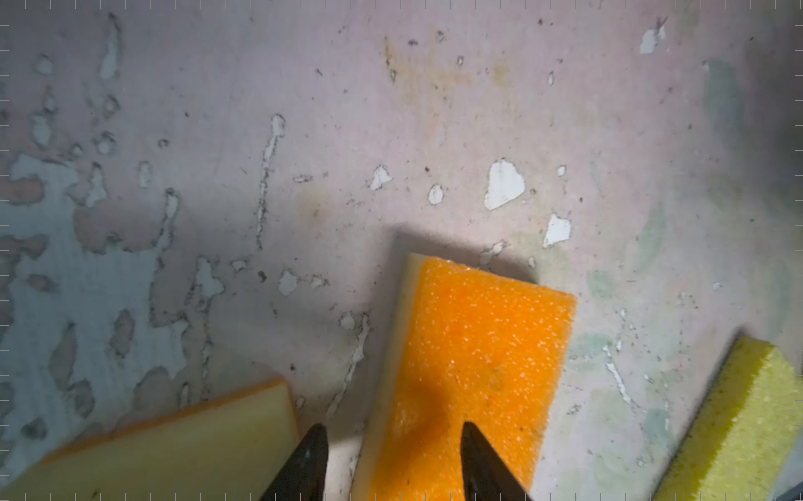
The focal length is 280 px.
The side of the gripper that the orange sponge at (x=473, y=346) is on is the right.
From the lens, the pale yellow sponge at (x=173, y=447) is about 3in away.
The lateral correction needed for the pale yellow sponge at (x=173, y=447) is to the left.
